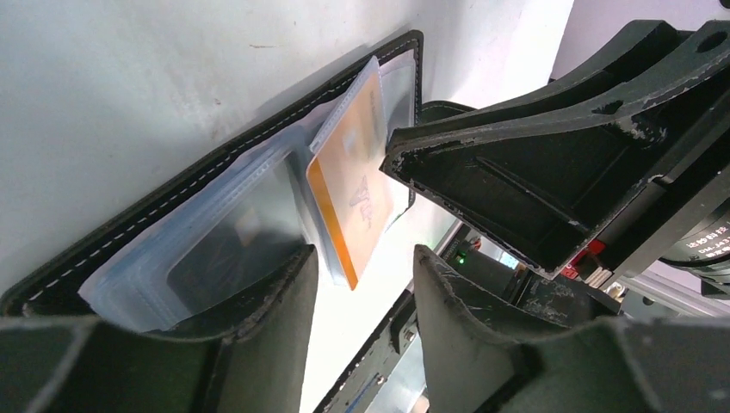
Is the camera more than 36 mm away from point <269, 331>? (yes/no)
Yes

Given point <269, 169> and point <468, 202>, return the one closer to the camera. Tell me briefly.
Point <269, 169>, it seems.

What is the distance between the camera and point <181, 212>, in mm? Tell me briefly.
Roughly 94 mm from the viewpoint.

